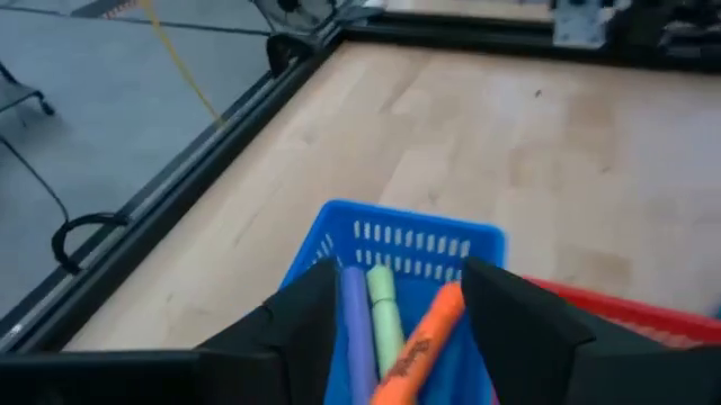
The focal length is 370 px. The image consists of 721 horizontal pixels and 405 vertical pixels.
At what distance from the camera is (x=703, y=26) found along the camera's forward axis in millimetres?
388

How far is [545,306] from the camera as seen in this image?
0.236ft

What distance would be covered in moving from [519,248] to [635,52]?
30.4 centimetres

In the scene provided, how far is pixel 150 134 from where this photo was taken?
1.84 metres

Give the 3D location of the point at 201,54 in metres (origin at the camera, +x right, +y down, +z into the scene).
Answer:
(-1.076, -1.007, 2.401)

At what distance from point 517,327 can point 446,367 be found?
0.472 ft

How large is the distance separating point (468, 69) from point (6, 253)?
71.06 inches

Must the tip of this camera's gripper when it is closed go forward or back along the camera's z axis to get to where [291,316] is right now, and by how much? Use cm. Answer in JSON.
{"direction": "back", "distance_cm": 4.0}

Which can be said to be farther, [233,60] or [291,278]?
[233,60]

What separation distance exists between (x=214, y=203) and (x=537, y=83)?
1.140 ft

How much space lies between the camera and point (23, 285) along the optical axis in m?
1.28

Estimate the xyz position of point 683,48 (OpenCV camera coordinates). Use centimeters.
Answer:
(33.9, -16.7, 38.3)

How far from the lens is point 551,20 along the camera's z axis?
1.470ft

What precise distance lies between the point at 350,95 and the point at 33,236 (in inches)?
65.72

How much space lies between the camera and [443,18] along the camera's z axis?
0.48m

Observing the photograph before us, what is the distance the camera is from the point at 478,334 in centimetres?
9.4

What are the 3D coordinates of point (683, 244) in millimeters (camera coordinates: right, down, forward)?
(217, 26, 245)

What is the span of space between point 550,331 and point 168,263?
0.28 metres

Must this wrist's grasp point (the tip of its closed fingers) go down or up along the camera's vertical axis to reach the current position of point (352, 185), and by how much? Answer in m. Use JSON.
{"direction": "up", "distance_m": 0.037}

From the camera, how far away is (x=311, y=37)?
46.5 cm

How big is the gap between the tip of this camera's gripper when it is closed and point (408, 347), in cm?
8.8

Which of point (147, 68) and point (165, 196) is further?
point (147, 68)

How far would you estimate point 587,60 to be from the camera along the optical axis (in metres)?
0.41

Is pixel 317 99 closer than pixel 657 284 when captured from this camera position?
No

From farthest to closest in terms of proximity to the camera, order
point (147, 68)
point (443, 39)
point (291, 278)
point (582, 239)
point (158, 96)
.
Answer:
point (147, 68), point (158, 96), point (443, 39), point (582, 239), point (291, 278)

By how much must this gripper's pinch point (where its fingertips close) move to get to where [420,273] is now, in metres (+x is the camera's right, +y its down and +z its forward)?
(0.026, 0.024, 0.121)

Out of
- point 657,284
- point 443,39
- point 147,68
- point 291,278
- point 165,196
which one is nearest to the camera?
point 291,278
